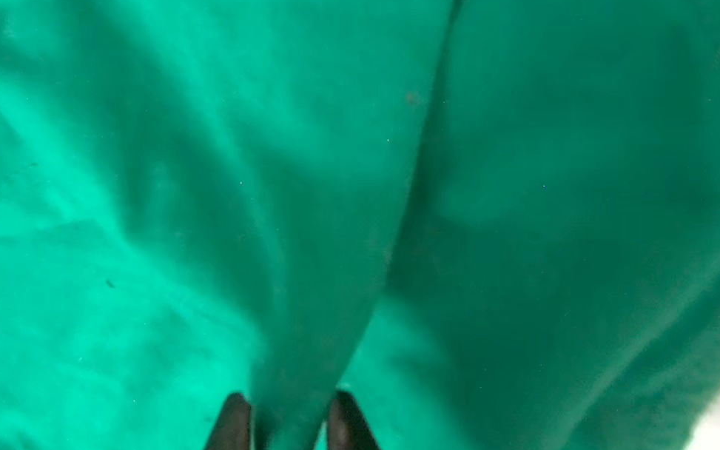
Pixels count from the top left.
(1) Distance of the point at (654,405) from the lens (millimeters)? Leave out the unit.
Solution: 110
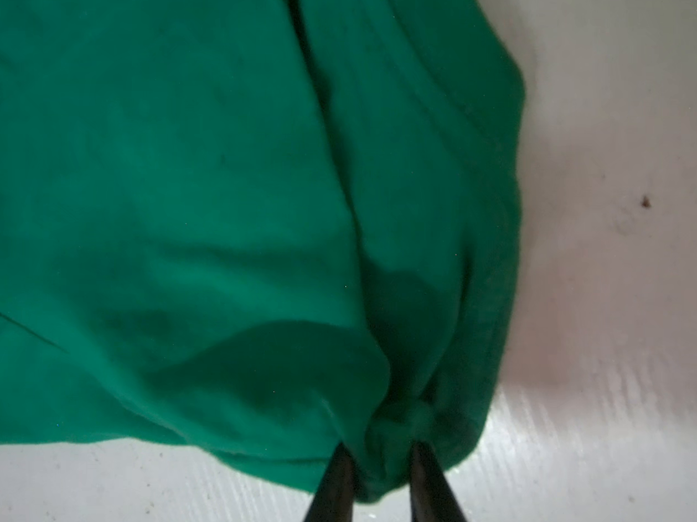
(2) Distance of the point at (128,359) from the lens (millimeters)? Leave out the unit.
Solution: 132
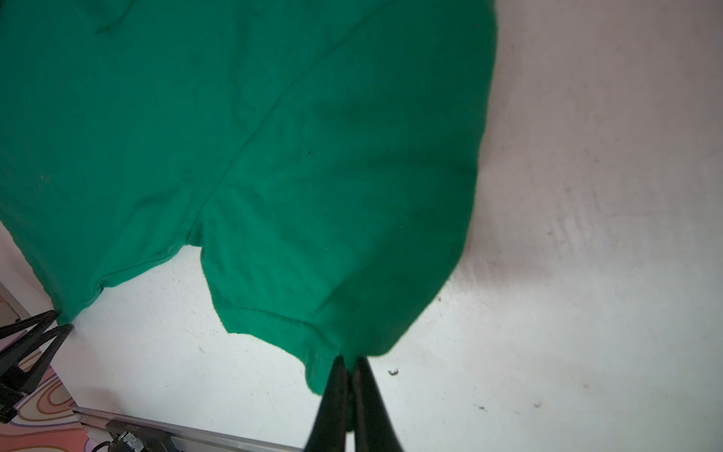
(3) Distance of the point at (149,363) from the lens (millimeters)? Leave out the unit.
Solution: 299
